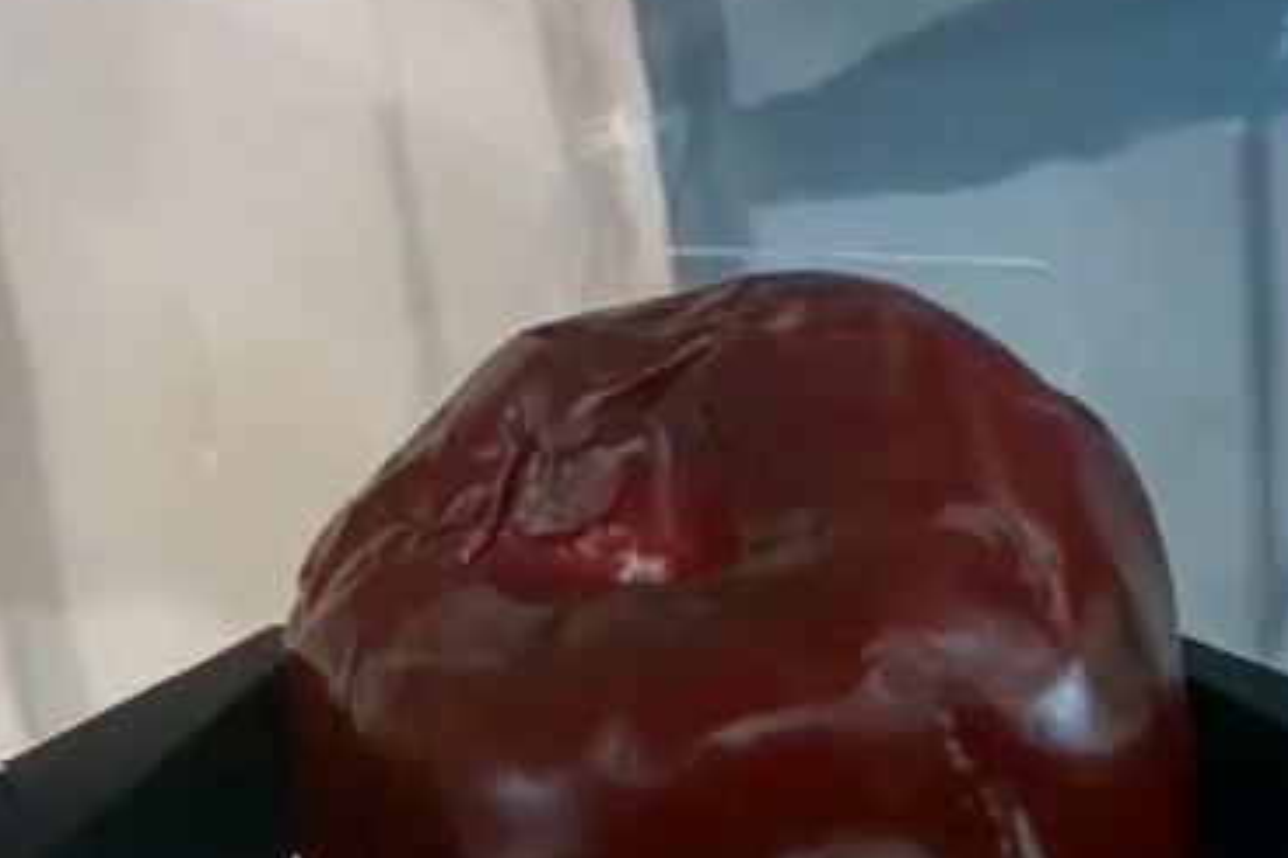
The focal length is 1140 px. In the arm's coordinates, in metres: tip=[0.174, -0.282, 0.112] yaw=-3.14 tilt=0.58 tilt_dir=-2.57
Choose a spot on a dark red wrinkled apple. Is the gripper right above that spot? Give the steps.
Dark red wrinkled apple: pixel (733, 716)
Going straight down, the gripper lands at: (720, 675)
Offset right in the image: about -0.021 m
Offset up in the image: about 0.006 m (measured in the arm's xy plane; from this camera angle, the point appears below the landing spot)
Image right, in the arm's axes = (cos(yaw), sin(yaw)) = (cos(-3.14), sin(-3.14)) = (-1.000, -0.002)
Image up, in the arm's axes = (-sin(yaw), cos(yaw)) = (0.002, -1.000)
Move = offset right * image right + offset up * image up = -0.021 * (-1.000, -0.002) + 0.006 * (0.002, -1.000) = (0.021, -0.006) m
Goal = tip + move = (0.174, -0.282) + (0.021, -0.006) = (0.195, -0.288) m
Length of the move = sqrt(0.021^2 + (-0.006)^2) = 0.022 m
Lined up (within 0.02 m)? 0.022 >= 0.02, so no
